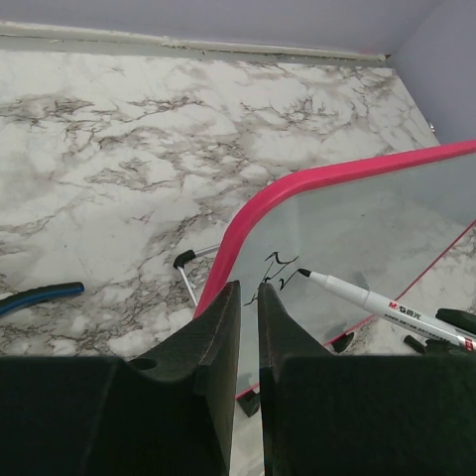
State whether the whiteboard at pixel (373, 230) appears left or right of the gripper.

Right.

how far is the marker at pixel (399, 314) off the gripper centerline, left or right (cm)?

6.8 centimetres to the right.

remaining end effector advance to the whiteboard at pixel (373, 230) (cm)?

6.0 centimetres.

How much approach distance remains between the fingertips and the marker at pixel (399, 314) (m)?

0.009 metres.

